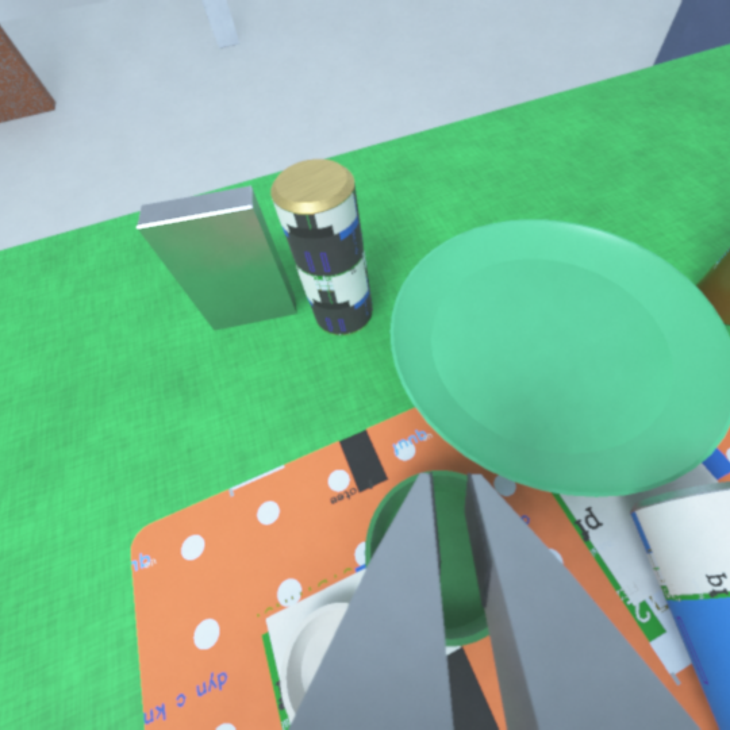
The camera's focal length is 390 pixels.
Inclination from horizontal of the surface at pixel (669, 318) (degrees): 27°
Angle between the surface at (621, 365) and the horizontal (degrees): 0°
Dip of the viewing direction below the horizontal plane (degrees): 58°
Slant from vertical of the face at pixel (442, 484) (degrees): 5°
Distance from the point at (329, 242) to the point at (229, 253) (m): 0.087 m
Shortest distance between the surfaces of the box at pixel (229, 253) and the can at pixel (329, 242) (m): 0.018 m
